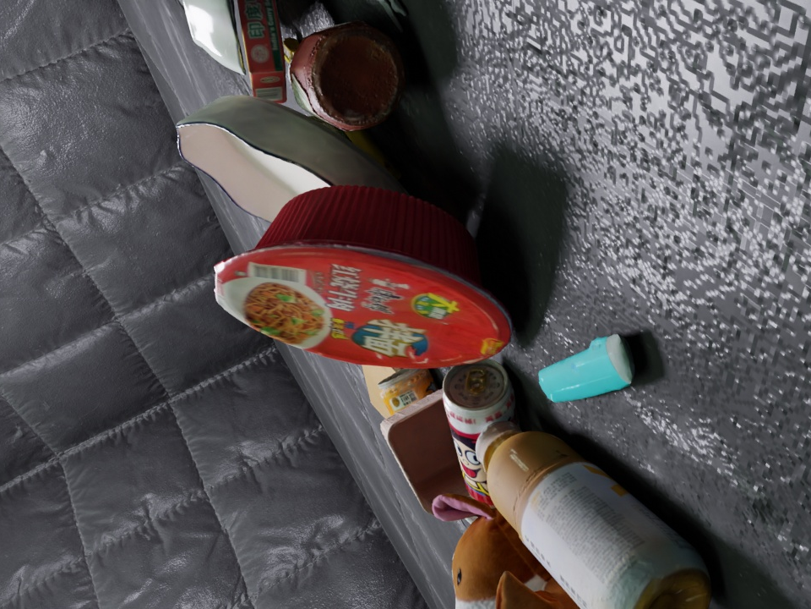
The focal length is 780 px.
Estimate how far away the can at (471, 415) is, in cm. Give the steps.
Edges: (461, 365), (491, 505)
Real size across the view ≈ 11.3 cm
Size in the image = √((491 − 461)² + (505 − 365)²) = 143 px
Distance = focal length × real size / size in the image = 780 × 11.3 / 143 = 61.6 cm
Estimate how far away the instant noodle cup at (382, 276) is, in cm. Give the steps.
Edges: (215, 297), (510, 321)
Real size across the view ≈ 19.4 cm
Size in the image = √((510 − 215)² + (321 − 297)²) = 296 px
Distance = focal length × real size / size in the image = 780 × 19.4 / 296 = 51.1 cm
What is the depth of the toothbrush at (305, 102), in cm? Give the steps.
Edges: (292, 37), (396, 178)
Real size across the view ≈ 14.1 cm
Size in the image = √((396 − 292)² + (178 − 37)²) = 175 px
Distance = focal length × real size / size in the image = 780 × 14.1 / 175 = 62.8 cm
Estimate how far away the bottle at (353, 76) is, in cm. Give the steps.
Edges: (290, 74), (403, 74)
Real size across the view ≈ 7.7 cm
Size in the image = 403 − 290 = 113 px
Distance = focal length × real size / size in the image = 780 × 7.7 / 113 = 53.2 cm
